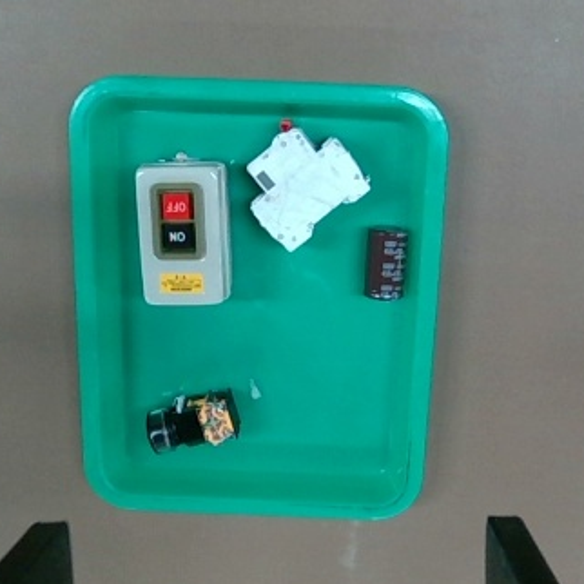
<question>Please give the horizontal and the vertical move that line up the jaws with the yellow label. Use centimeters.</question>
<answer>9.0 cm left, 2.1 cm up</answer>
<question>What lateral offset do the fingertips have to make up to be aligned with the green tray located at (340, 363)? Use centimeters.</question>
<answer>2.0 cm right</answer>
<question>Teleop check — nudging the hand 20 cm forward, would it still be short of the yellow label? True or false?</question>
<answer>true</answer>
